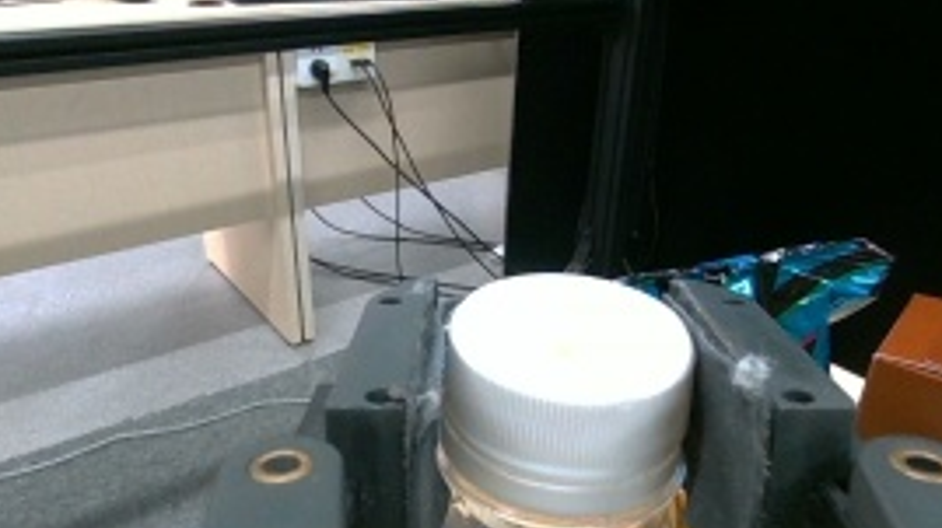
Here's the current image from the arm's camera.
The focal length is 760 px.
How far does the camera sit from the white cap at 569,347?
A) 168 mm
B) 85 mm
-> B
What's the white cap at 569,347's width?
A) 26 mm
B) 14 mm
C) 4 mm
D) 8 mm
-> A
